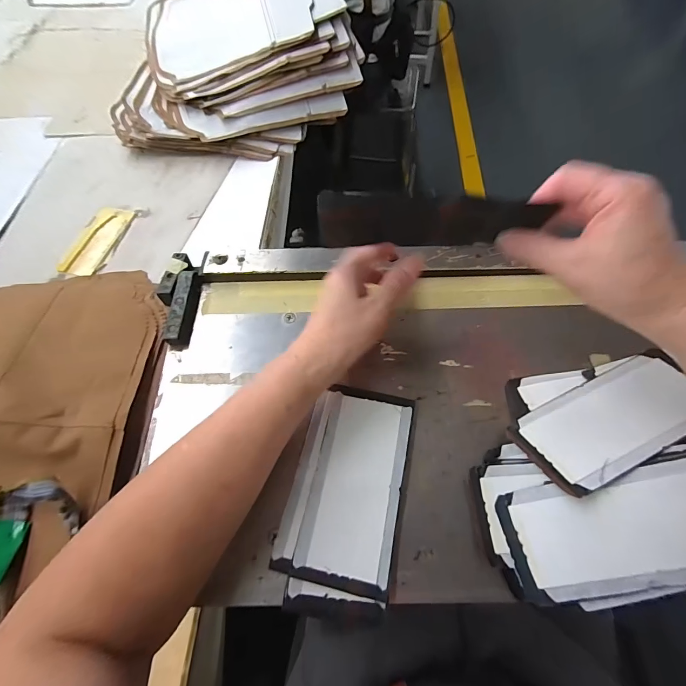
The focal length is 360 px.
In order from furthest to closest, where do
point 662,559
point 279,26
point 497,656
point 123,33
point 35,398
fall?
point 123,33, point 279,26, point 35,398, point 497,656, point 662,559

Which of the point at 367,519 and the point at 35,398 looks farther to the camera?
the point at 35,398

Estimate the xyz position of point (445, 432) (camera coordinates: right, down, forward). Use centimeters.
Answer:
(8.7, 7.6, 30.4)

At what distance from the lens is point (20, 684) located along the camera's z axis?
0.580 feet

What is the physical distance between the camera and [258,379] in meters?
0.254

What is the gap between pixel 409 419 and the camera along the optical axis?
304 mm

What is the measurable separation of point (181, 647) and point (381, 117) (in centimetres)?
158.5

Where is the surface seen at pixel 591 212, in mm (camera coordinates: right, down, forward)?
(157, -83, 226)

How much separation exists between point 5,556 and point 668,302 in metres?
0.578

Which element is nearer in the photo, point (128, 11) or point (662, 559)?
point (662, 559)

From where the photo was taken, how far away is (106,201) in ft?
2.171

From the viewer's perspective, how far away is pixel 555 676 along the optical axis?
34.1cm

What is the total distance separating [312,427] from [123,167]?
0.714 m

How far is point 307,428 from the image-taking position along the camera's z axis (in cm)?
30.3

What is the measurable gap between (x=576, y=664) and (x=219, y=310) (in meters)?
0.495

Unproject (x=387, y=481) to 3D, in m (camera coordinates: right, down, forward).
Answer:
(0.035, 0.109, 0.282)

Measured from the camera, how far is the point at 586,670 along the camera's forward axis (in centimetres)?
34.6

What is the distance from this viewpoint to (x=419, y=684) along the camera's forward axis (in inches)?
13.68

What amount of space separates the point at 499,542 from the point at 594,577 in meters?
0.058

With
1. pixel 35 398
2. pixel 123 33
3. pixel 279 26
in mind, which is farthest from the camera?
pixel 123 33

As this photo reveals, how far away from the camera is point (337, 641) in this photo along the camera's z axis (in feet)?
1.237

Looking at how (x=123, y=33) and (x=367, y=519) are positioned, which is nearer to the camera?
(x=367, y=519)

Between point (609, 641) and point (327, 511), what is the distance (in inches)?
14.83
